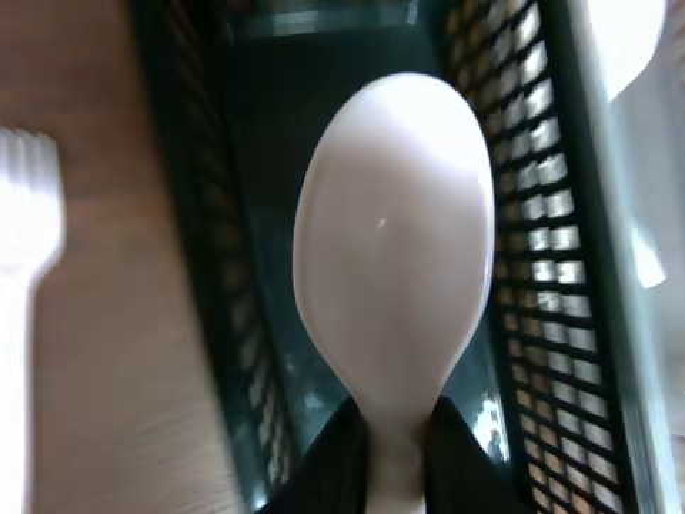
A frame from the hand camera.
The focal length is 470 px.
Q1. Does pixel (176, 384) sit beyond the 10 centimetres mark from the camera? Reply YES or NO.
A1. YES

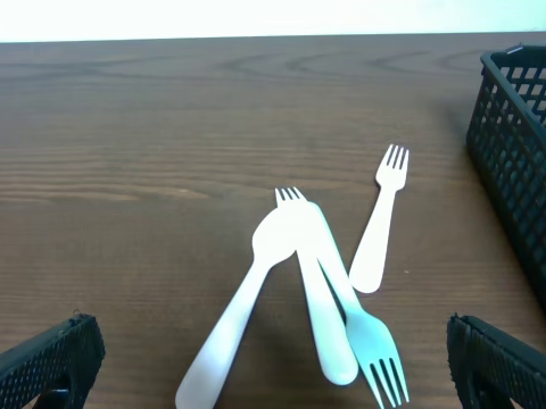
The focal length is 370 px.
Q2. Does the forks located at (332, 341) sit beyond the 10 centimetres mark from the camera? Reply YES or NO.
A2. YES

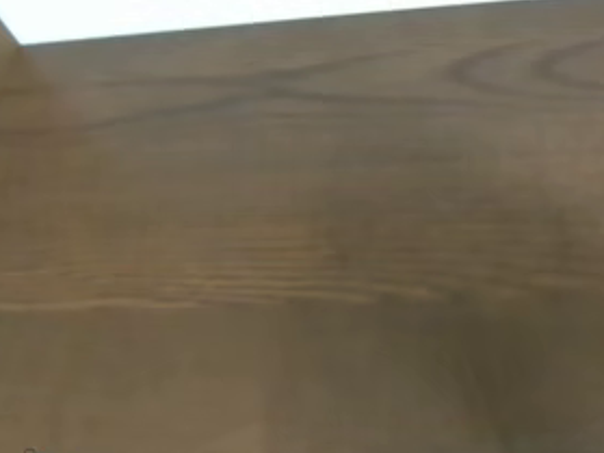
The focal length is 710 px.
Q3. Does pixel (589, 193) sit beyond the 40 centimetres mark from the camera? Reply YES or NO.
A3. YES

